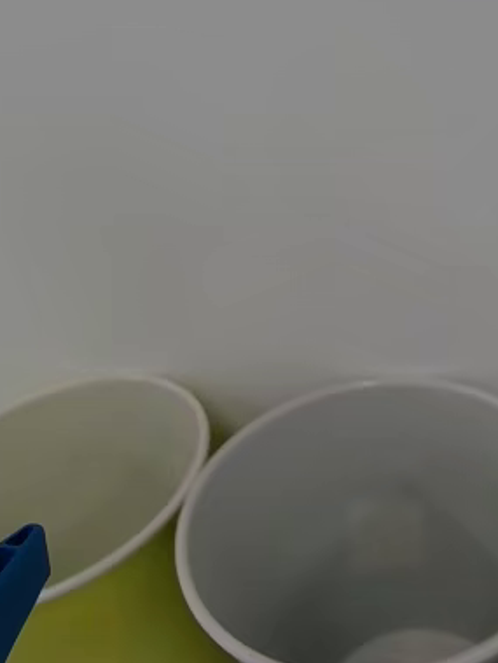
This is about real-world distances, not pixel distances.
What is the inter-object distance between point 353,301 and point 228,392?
0.411 feet

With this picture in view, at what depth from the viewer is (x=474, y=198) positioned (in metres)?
0.345

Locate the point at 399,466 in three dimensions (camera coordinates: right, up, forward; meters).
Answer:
(0.096, -0.086, 0.433)

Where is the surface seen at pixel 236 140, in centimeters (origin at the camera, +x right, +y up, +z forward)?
(-0.6, 10.4, 37.8)

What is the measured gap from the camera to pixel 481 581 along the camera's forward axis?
0.443 metres

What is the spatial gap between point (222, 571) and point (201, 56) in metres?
0.273

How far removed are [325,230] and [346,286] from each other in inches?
1.45

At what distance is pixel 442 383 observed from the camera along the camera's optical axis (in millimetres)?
409

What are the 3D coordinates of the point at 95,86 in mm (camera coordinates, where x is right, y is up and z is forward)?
(-85, 137, 393)

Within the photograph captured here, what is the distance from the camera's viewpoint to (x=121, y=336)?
0.489 m

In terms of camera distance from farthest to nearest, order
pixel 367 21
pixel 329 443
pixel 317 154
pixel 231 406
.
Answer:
pixel 231 406 > pixel 329 443 > pixel 317 154 > pixel 367 21

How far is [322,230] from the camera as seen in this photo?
0.387 m

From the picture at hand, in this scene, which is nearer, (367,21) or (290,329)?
(367,21)

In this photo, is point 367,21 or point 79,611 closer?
point 367,21

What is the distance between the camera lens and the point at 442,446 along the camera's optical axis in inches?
16.35

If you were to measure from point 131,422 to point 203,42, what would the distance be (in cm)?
26.8

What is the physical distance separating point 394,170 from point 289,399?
0.180m

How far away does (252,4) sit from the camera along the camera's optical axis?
337mm

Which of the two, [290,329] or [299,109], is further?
[290,329]

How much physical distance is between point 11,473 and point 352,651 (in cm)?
28.3

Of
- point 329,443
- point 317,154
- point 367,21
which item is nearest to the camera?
point 367,21

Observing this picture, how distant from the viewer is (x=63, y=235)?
1.513 feet

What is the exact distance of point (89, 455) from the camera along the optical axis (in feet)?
1.689
